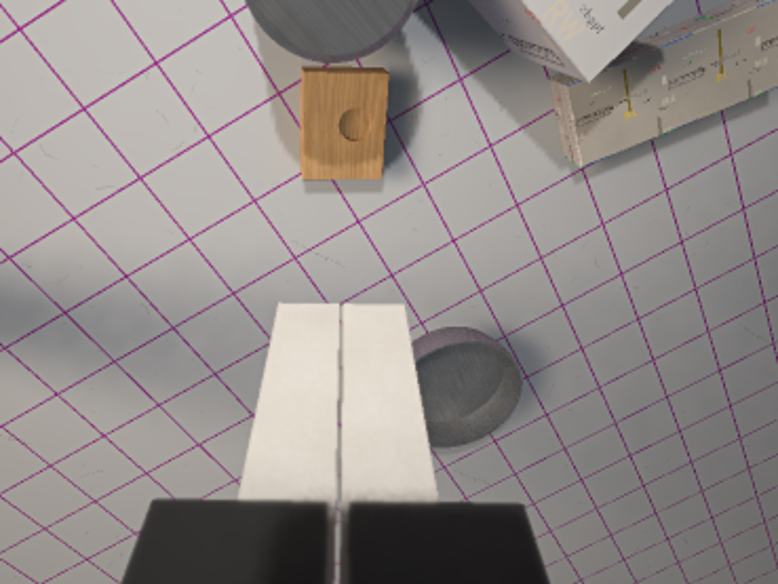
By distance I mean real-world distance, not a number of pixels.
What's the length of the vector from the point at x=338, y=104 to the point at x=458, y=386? approx. 26 cm
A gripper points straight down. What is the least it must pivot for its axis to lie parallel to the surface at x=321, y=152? approx. 90°
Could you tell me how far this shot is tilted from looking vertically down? approx. 34°
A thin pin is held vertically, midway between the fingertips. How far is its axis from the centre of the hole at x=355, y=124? approx. 4 cm
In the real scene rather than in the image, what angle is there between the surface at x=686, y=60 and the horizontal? approx. 0°
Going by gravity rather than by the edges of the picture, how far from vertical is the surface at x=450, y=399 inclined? approx. 90°
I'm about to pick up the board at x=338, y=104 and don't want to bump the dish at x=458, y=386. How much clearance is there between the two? approx. 14 cm
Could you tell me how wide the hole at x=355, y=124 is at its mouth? approx. 2 cm
